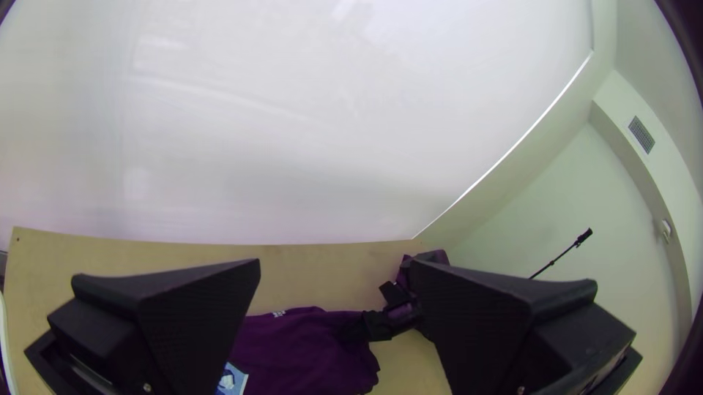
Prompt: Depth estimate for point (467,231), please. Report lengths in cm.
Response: 170 cm.

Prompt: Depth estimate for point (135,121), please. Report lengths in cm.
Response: 31 cm.

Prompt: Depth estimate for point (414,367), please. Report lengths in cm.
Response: 50 cm.

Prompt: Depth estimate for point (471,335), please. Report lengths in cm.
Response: 6 cm.

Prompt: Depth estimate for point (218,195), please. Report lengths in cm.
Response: 52 cm.

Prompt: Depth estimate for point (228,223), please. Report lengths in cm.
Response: 61 cm.

